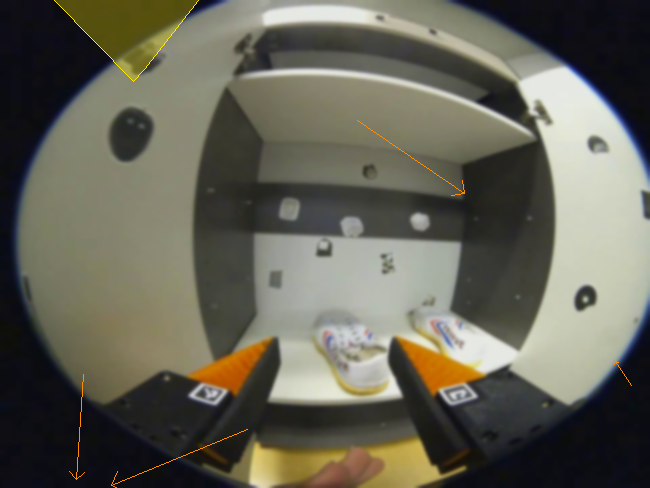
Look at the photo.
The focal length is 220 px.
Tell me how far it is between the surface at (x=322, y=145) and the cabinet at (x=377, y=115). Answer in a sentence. The Euclidean distance from the surface at (x=322, y=145) to the cabinet at (x=377, y=115) measures 15.6 centimetres.
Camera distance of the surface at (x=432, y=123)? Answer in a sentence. Looking through the camera, the surface at (x=432, y=123) is about 26.8 centimetres away.
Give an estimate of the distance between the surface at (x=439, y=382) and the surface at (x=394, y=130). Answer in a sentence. The segment joining the surface at (x=439, y=382) and the surface at (x=394, y=130) has a length of 40.4 centimetres.
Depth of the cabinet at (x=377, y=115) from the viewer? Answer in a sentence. The cabinet at (x=377, y=115) lies at roughly 28.1 centimetres from the camera.
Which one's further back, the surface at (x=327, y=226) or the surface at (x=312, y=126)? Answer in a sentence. Of the surface at (x=327, y=226) and the surface at (x=312, y=126), the more remote from the camera is the surface at (x=327, y=226).
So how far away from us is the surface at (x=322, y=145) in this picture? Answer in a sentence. The depth of the surface at (x=322, y=145) is 41.0 centimetres.
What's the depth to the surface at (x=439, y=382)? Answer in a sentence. The surface at (x=439, y=382) sits 7.5 centimetres from the camera.
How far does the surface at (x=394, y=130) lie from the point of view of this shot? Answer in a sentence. From where the picture was taken, the surface at (x=394, y=130) is about 32.4 centimetres away.
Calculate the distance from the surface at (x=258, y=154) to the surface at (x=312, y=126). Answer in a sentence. The surface at (x=258, y=154) and the surface at (x=312, y=126) sit about 12.4 centimetres from each other.
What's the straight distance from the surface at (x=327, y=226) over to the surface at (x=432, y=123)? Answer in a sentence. A string stretched from the surface at (x=327, y=226) to the surface at (x=432, y=123) would measure 29.8 centimetres.
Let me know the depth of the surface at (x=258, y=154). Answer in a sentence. The surface at (x=258, y=154) appears at a camera distance of 38.0 centimetres.
